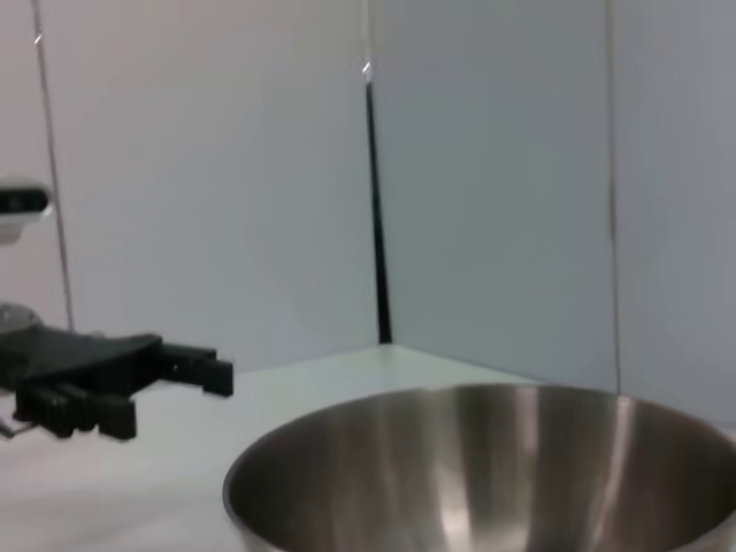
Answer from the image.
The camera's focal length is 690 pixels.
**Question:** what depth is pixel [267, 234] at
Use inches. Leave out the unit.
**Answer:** 35.9

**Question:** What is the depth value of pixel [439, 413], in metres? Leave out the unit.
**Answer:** 0.416

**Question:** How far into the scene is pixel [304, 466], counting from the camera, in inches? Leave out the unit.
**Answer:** 14.6

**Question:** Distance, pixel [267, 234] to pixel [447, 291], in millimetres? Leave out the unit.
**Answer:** 247

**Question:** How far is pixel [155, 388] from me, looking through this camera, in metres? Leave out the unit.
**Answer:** 0.860

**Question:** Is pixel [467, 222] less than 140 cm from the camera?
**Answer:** yes

